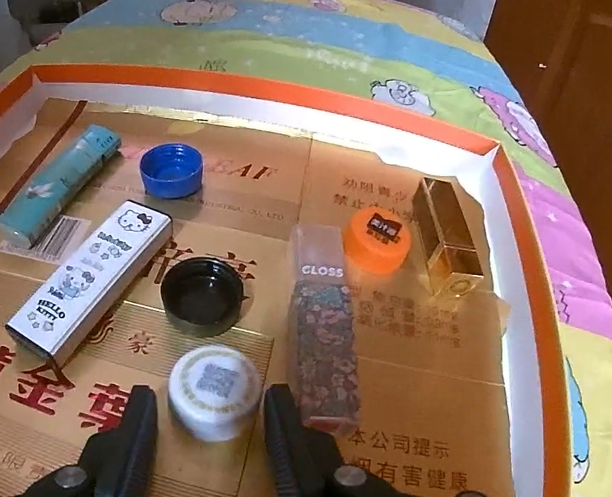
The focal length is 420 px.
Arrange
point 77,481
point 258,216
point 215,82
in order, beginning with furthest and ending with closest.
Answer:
1. point 215,82
2. point 258,216
3. point 77,481

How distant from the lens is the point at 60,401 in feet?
0.368

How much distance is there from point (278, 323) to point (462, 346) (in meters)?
0.080

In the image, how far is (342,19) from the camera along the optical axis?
16.57 inches

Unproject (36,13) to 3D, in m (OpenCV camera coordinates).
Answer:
(-1.129, -1.129, 1.373)

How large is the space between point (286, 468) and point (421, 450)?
0.068 metres

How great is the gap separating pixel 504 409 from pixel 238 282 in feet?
0.397

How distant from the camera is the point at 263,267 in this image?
0.564 feet

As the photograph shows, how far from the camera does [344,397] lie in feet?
0.387

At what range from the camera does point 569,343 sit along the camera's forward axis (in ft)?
0.602

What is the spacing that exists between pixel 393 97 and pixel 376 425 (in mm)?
247

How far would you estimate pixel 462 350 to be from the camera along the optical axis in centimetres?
16.4

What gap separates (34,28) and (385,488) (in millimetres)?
2100

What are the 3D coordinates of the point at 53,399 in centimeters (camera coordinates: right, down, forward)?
(-8.2, 5.0, 11.1)

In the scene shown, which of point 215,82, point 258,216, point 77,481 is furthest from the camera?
point 215,82

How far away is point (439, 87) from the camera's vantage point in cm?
33.6

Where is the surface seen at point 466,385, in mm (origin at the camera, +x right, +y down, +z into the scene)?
(67, 53, 154)

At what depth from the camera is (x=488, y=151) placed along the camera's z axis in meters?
0.230

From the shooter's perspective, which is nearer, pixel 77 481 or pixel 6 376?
pixel 77 481

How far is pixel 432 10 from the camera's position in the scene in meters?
1.571

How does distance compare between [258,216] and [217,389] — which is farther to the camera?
[258,216]

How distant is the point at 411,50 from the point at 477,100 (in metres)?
0.097

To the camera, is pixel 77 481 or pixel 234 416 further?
pixel 234 416
